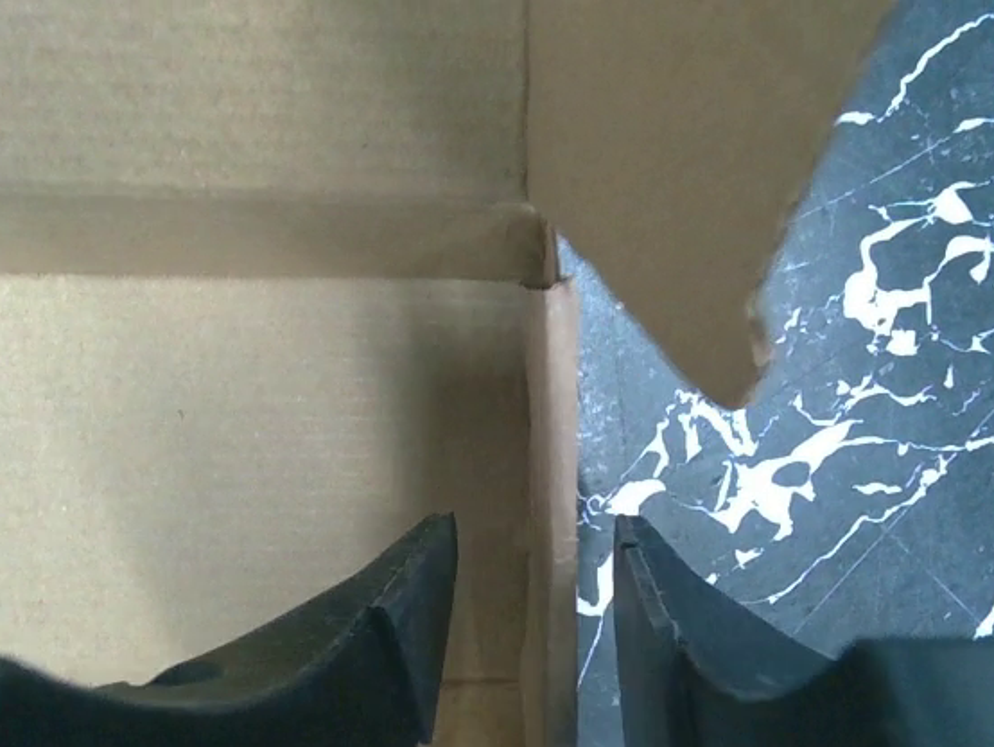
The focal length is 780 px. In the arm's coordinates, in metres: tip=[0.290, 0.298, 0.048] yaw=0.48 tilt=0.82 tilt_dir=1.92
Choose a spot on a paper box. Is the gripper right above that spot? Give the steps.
Paper box: at (191, 354)
Spot straight below the gripper: (519, 513)
Gap right in the picture ≈ -0.069 m
Gap up in the picture ≈ 0.034 m
Picture right, in the arm's axes = (cos(yaw), sin(yaw)) = (cos(0.48), sin(0.48)) = (0.887, 0.462)
Picture up, in the arm's axes = (-sin(yaw), cos(yaw)) = (-0.462, 0.887)
Move = gap right · picture right + gap up · picture up = -0.069 · (0.887, 0.462) + 0.034 · (-0.462, 0.887) = (-0.077, -0.002) m
New position = tip + move = (0.290, 0.298) + (-0.077, -0.002) = (0.213, 0.296) m
Length of the move = √((-0.077)² + (-0.002)²) = 0.077 m
Lined up (within 0.02 m)? 0.077 ≥ 0.02, so no
